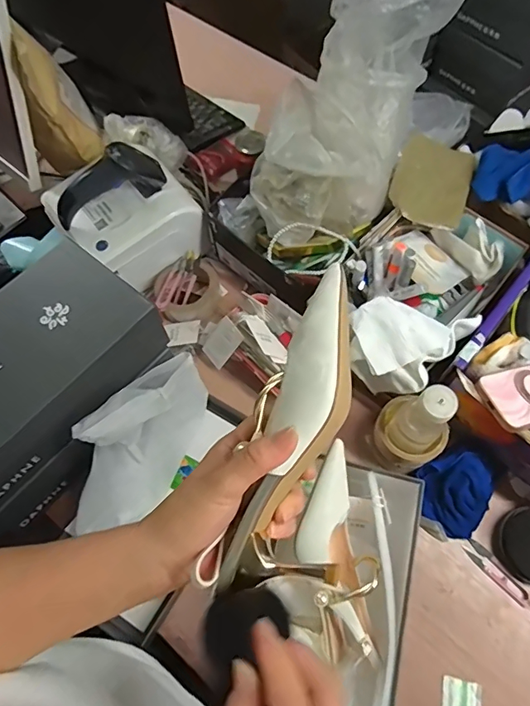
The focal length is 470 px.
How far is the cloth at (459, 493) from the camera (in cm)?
61.5
